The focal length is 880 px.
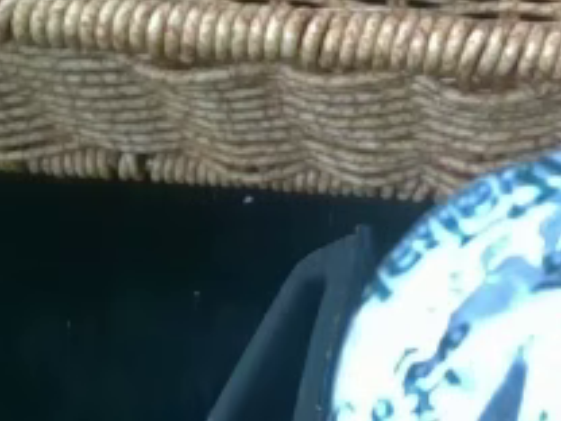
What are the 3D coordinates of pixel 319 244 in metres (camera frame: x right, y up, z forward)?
(0.010, -0.008, 0.206)

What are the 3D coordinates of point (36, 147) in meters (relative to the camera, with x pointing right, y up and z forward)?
(-0.054, 0.014, 0.221)

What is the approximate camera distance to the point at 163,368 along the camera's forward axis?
20.5 centimetres

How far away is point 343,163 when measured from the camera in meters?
0.20

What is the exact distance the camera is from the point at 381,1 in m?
0.22

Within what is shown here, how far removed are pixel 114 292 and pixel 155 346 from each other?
0.02 m

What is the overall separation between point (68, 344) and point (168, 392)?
0.089 feet

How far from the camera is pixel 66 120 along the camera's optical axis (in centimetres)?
20.5

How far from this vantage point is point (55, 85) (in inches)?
7.46

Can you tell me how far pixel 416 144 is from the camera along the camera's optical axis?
7.01 inches

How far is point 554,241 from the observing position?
0.262 feet

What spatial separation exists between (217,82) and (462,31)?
0.05m

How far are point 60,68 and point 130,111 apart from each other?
0.02m

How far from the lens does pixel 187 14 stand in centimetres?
15.3

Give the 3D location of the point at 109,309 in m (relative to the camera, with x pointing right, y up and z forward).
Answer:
(-0.038, -0.023, 0.214)

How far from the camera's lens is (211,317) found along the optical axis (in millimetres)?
206

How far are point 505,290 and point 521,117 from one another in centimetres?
8.6
